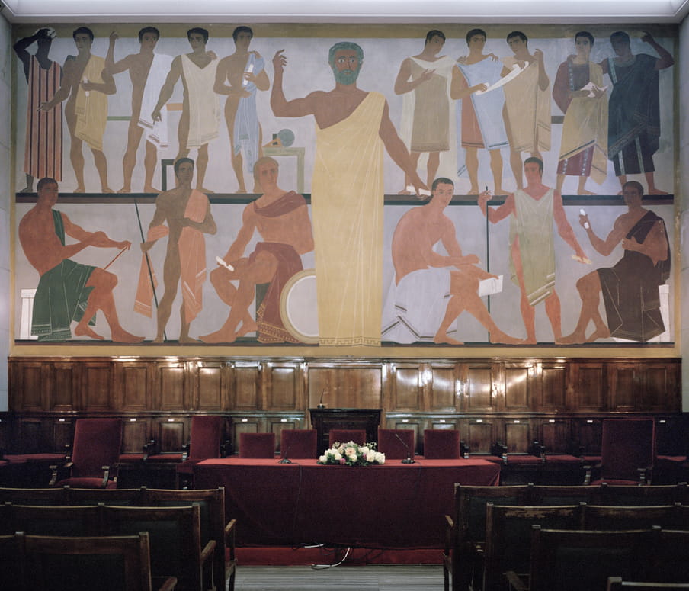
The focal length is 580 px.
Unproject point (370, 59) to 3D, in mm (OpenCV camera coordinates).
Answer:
(415, -3837, 9469)

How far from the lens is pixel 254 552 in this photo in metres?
5.63

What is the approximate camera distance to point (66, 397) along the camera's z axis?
361 inches

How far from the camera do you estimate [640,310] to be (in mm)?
9211

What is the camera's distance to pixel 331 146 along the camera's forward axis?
30.8 ft

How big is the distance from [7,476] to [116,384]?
75.0 inches

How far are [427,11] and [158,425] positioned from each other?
25.7ft

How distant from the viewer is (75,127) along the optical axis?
941 cm

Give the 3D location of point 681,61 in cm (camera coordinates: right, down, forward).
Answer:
(542, -376, 937)

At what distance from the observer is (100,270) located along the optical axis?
9289 mm

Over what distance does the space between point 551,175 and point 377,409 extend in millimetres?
4652

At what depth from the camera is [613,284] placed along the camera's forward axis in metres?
9.23

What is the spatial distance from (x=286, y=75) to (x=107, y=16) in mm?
2986

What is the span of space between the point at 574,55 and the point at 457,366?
538 cm

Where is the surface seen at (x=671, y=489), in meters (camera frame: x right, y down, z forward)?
(2.24, 1.32, 3.98)

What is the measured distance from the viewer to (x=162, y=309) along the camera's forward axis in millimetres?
9234

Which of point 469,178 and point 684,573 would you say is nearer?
point 684,573

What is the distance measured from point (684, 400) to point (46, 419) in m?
9.94

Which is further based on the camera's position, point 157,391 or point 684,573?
point 157,391

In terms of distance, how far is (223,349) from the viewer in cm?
922
